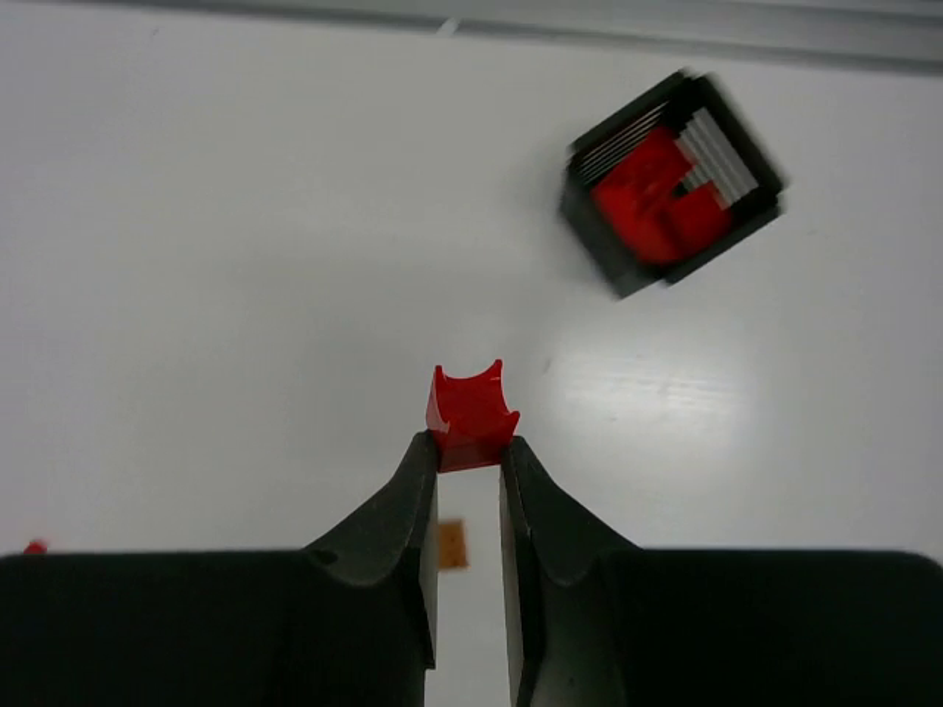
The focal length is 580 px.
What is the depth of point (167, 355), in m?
0.413
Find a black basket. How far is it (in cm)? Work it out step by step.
Position in the image: (685, 103)
Opposite edges: (616, 114), (712, 257)
Apparent span = sqrt((712 - 616)^2 + (257 - 114)^2) = 172 px
Actual span ≈ 8.4 cm
Depth = focal length * actual span / apparent span = 580 * 8.4 / 172 = 28.3 cm
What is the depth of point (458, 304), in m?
0.397
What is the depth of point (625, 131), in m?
0.298
